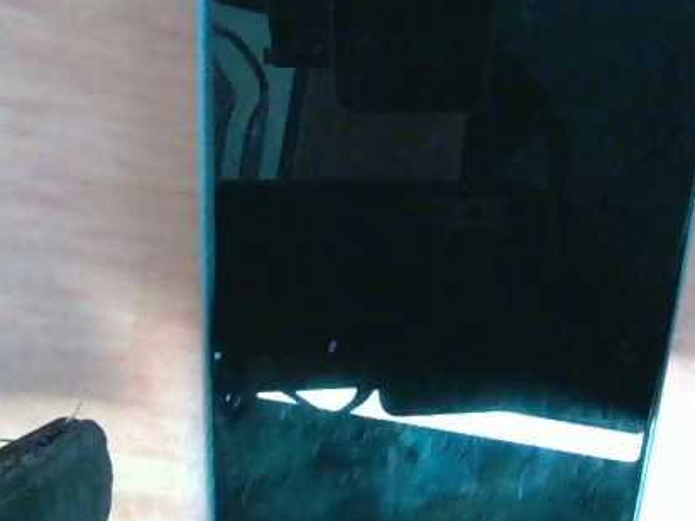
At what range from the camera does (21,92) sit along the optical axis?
0.100 meters

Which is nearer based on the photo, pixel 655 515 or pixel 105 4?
pixel 105 4

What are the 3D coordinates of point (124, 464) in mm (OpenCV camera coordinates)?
(-38, 35, 119)

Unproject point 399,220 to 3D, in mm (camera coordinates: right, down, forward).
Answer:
(8, -6, 97)

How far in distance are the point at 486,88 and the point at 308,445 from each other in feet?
0.203

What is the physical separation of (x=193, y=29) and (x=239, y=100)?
14 mm

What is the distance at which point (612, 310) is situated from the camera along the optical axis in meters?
0.100

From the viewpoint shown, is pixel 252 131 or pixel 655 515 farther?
pixel 655 515

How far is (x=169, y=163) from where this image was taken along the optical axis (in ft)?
0.338

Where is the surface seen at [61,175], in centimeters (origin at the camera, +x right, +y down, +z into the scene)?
(-4.3, -1.3, 10.4)

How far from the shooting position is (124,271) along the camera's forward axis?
108 mm

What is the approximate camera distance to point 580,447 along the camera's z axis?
10.7 centimetres

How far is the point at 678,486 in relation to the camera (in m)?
0.118

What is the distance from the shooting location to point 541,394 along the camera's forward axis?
0.105 metres

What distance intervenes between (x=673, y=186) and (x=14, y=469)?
0.310 feet

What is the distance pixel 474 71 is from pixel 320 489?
7.0cm

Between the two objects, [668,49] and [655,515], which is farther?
[655,515]

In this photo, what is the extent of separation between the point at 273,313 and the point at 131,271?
0.025 metres

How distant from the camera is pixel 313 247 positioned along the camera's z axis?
99mm

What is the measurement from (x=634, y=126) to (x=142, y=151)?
2.88 inches

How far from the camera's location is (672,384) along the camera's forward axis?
0.366ft
